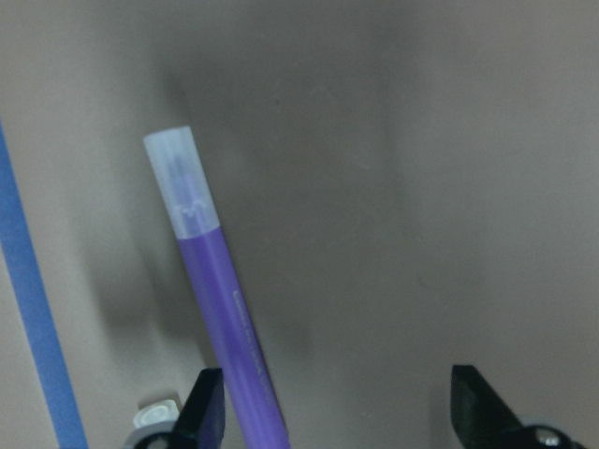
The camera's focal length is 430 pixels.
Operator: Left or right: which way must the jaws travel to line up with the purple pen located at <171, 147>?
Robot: left
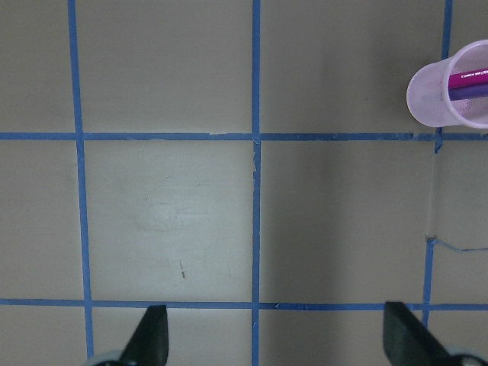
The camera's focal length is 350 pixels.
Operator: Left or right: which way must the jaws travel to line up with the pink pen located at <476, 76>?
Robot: right
